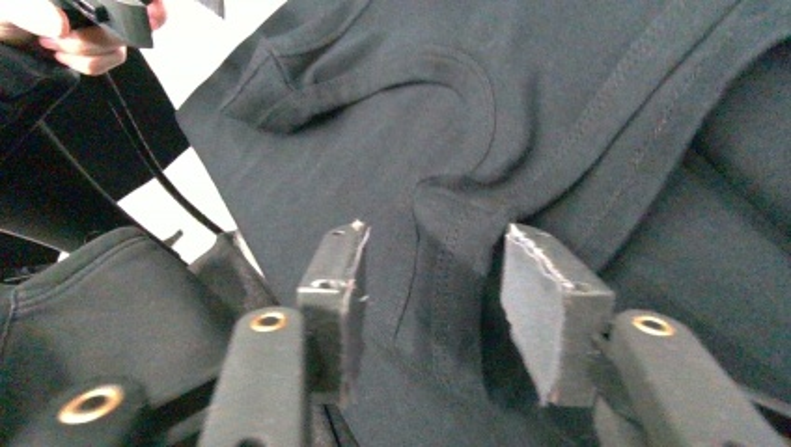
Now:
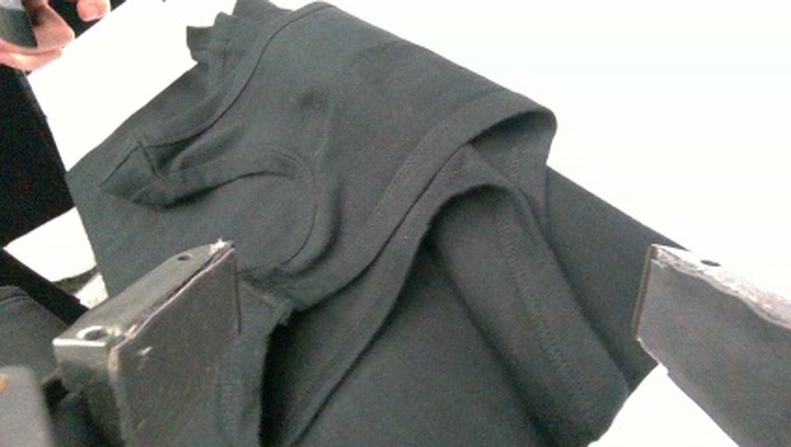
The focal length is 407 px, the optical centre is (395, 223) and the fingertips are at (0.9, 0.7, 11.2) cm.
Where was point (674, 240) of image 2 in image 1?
out of view
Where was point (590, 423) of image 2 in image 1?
out of view
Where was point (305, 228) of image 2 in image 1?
[483, 134]
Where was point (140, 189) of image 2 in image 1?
[271, 107]
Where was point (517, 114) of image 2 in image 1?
out of view
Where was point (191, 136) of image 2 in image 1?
[323, 46]
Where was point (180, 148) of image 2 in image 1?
[311, 59]
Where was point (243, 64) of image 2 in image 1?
out of view
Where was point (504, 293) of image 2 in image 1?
out of view
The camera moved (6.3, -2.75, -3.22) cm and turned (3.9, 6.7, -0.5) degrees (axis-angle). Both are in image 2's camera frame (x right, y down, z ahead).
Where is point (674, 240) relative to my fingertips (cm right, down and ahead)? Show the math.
Match in image 1: out of view, so can't triangulate
Depth ≈ 15.4 cm
Right of the camera = (x - centre x) × depth / focal length = (674 - 395) × 15.4 / 407 = 10.6 cm
Down from the camera = (y - centre y) × depth / focal length = (240 - 223) × 15.4 / 407 = 0.6 cm
From the fingertips = (right, down, depth) - fingertips = (10.6, 0.6, 15.4) - (0.9, 0.7, 11.2) = (9.7, -0.1, 4.2) cm
Would closing now pinch that exact spot? no
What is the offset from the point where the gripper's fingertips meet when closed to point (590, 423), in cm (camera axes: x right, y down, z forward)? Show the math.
Match in image 1: out of view, so can't triangulate
Depth ≈ 12.8 cm
Right of the camera = (x - centre x) × depth / focal length = (590 - 395) × 12.8 / 407 = 6.1 cm
Down from the camera = (y - centre y) × depth / focal length = (423 - 223) × 12.8 / 407 = 6.3 cm
From the fingertips = (right, down, depth) - fingertips = (6.1, 6.3, 12.8) - (0.9, 0.7, 11.2) = (5.2, 5.6, 1.6) cm
Would closing now pinch that exact spot? no
